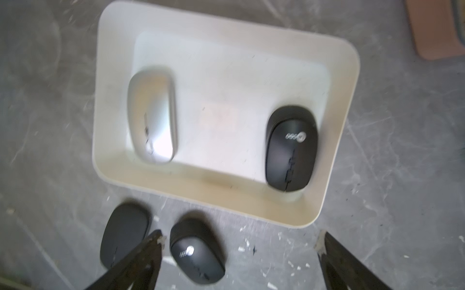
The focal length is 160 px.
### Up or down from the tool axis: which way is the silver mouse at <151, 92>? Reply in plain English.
For pointing at the silver mouse at <151, 92>, the required vertical shift in the gripper frame is up.

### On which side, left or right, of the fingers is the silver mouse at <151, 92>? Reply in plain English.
The silver mouse at <151, 92> lies to the gripper's left.

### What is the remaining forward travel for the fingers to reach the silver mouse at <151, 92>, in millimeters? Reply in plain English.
Moving straight along its axis, the tool tip reaches the level of the silver mouse at <151, 92> after 147 millimeters.

